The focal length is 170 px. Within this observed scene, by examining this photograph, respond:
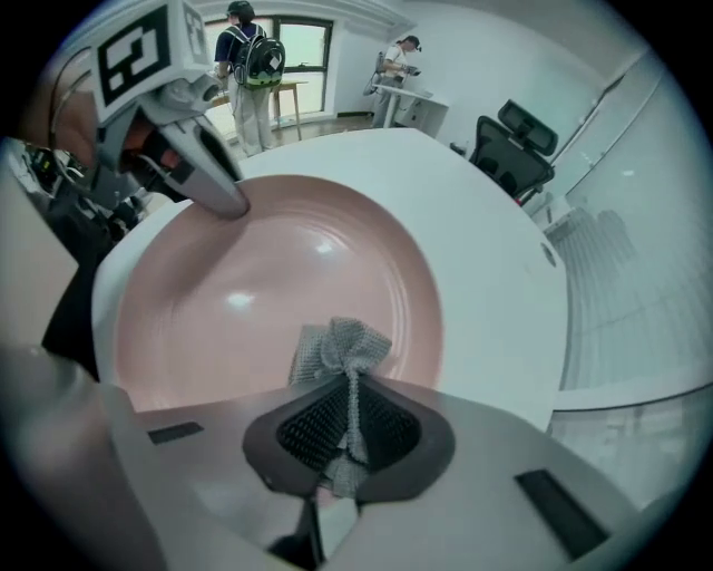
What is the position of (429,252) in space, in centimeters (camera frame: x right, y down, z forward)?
(8.4, -4.4, 18.1)

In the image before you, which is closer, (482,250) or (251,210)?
(251,210)

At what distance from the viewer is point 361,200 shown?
0.145 m

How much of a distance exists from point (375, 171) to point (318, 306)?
0.751ft

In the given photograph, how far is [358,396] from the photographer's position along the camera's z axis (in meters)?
0.099

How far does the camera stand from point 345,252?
0.506 feet

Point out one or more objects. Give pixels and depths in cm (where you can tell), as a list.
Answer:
- bunched grey mesh cloth (340, 348)
- plate (234, 301): 12.6 cm

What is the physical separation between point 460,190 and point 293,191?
297 mm

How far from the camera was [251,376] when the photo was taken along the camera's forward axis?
0.109 metres

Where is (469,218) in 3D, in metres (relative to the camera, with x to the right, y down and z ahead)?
(0.181, -0.117, 0.228)

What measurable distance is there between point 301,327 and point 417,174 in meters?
0.301

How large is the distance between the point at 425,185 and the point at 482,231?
0.118 m

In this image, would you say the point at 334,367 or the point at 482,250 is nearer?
the point at 334,367

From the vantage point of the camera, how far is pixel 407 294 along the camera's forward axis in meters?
0.137

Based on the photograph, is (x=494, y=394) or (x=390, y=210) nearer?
(x=494, y=394)

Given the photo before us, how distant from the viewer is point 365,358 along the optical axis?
0.358 ft

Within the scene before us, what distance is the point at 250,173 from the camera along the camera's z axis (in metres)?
0.189

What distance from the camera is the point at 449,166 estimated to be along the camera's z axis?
0.299 meters
